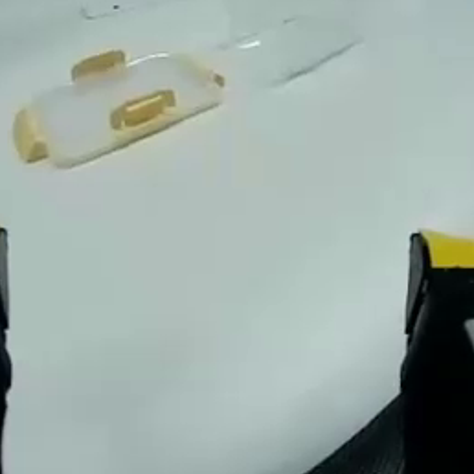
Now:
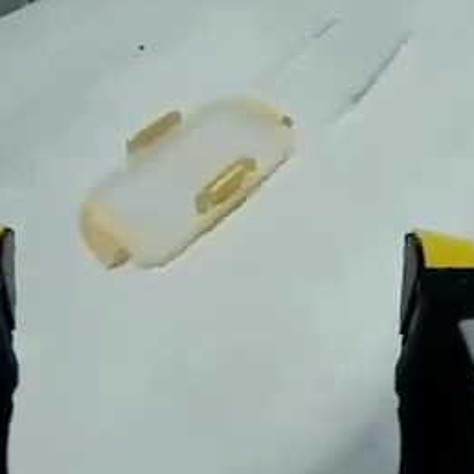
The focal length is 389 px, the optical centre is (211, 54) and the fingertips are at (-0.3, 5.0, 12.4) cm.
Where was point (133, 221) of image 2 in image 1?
[60, 129]
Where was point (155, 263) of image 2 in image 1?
[68, 164]
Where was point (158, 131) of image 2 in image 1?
[103, 64]
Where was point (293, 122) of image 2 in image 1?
[224, 81]
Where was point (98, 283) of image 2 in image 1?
[14, 173]
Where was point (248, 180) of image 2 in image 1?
[169, 114]
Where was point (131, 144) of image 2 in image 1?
[76, 69]
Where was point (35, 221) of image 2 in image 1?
out of view
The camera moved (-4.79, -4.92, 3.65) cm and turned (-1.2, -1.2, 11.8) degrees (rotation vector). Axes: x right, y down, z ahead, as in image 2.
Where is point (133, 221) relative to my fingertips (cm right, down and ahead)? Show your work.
Same point in image 1: (60, 129)
Lens distortion: too large to triangulate
Depth by eye ≈ 29.3 cm
Right of the camera ≈ -6.3 cm
Down from the camera ≈ 13.7 cm
From the fingertips = (right, down, depth) − fingertips = (-6.3, 13.7, 29.3) − (-0.3, 5.0, 12.4) = (-6.0, 8.7, 16.9) cm
Between the fingers? no
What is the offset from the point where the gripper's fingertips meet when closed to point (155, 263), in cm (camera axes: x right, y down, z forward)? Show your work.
Same point in image 1: (68, 164)
Lens distortion: too large to triangulate
Depth by eye ≈ 25.3 cm
Right of the camera ≈ -4.1 cm
Down from the camera ≈ 15.3 cm
From the fingertips = (right, down, depth) − fingertips = (-4.1, 15.3, 25.3) − (-0.3, 5.0, 12.4) = (-3.8, 10.3, 12.9) cm
Between the fingers? no
